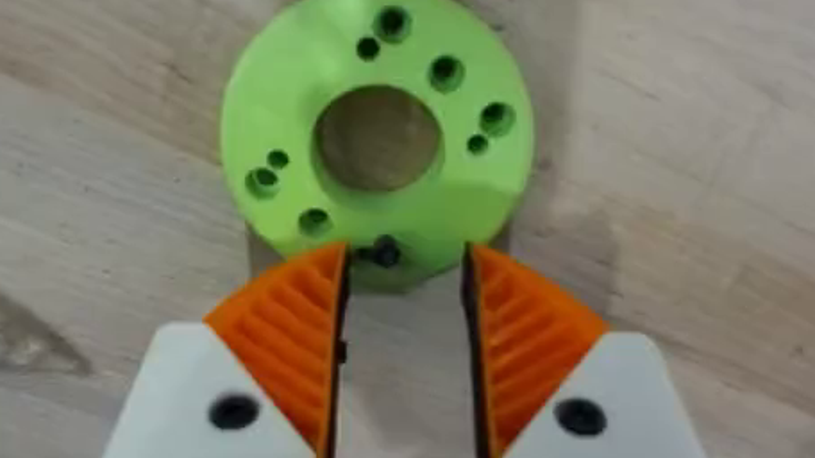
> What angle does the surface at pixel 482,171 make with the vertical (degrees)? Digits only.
79
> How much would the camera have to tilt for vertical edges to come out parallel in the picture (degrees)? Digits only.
67
